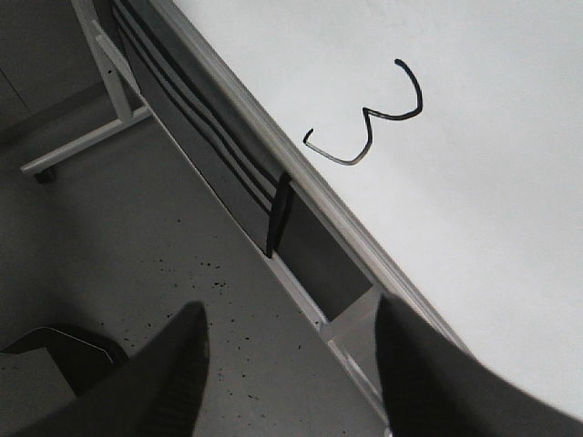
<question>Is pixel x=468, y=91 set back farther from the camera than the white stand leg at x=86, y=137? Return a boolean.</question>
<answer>false</answer>
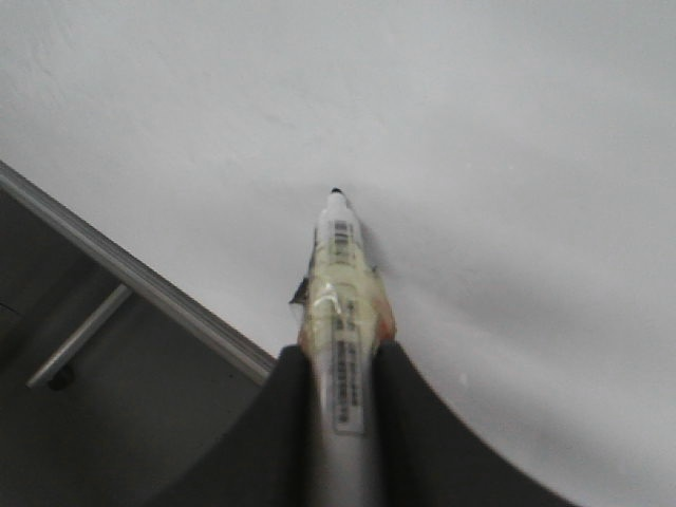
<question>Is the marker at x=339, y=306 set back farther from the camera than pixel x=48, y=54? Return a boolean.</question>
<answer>false</answer>
